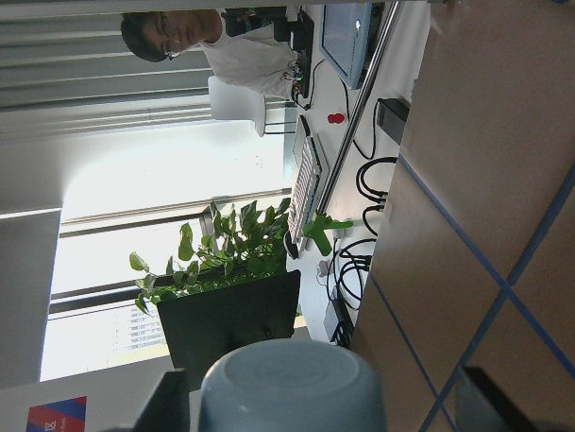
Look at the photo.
- What distance separates the point at (142, 28) from the camera (cm)?
- approx. 132.1 centimetres
- Checking: how far is the point at (370, 332) from my camera right now (cm)?
- approx. 79.8 centimetres
- I want to know how far the point at (142, 28) is from the point at (103, 393). (Unit: cm)
- approx. 199.1 centimetres
- What is the distance between the camera and the point at (412, 251) (cm)?
- approx. 60.6 centimetres
